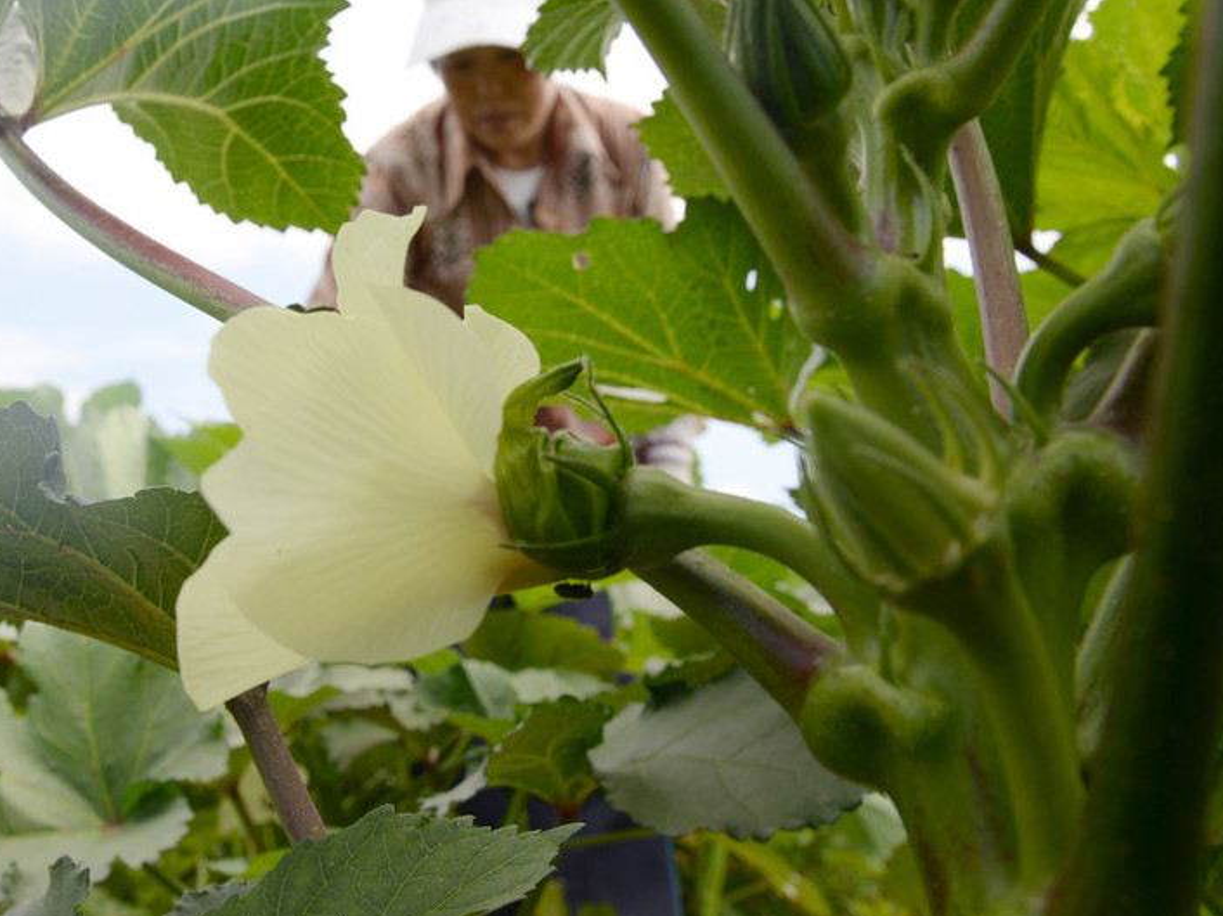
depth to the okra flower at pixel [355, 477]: 24.2 centimeters
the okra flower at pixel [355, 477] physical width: 7.8 centimeters
